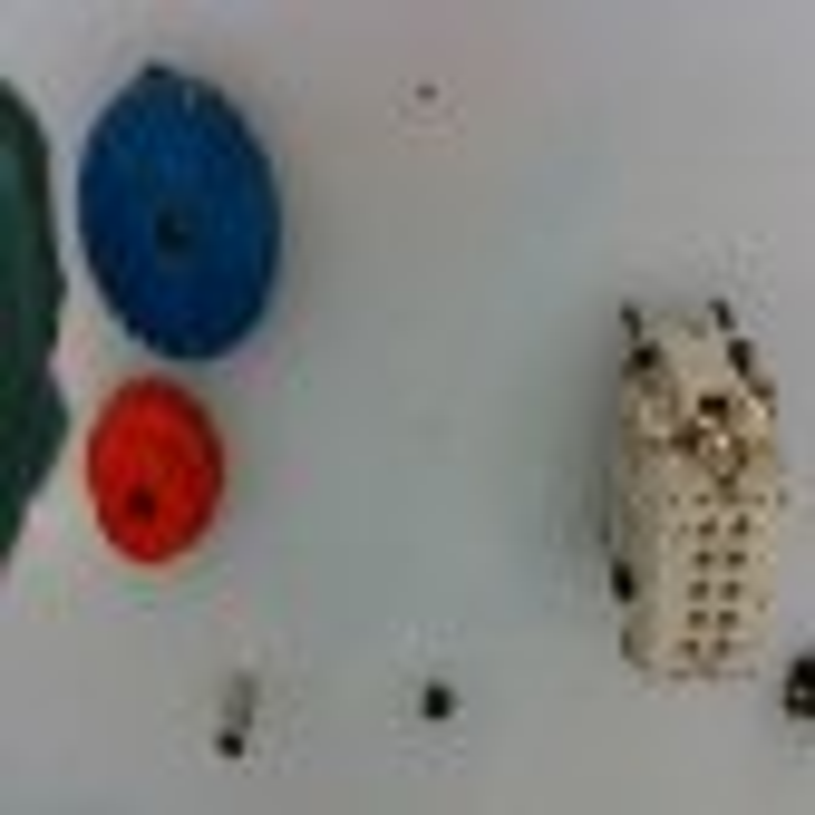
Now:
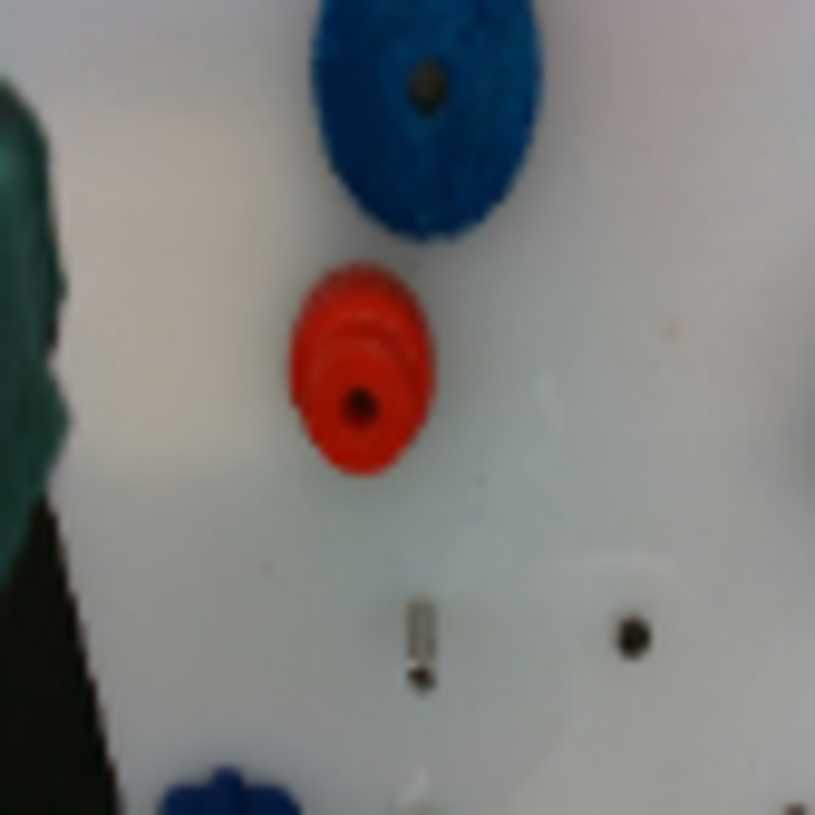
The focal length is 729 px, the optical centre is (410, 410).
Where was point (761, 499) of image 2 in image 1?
out of view
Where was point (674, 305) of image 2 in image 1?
out of view
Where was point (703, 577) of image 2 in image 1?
out of view
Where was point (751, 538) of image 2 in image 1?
out of view
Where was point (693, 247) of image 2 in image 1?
out of view
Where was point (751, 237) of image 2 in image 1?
out of view
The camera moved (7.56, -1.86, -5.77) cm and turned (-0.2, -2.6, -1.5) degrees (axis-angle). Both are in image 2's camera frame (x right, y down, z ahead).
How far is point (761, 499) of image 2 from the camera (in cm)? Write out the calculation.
Match in image 1: out of view, so can't triangulate
Estimated depth ≈ 33.3 cm
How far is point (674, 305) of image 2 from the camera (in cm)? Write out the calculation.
Match in image 1: out of view, so can't triangulate
Estimated depth ≈ 30.8 cm
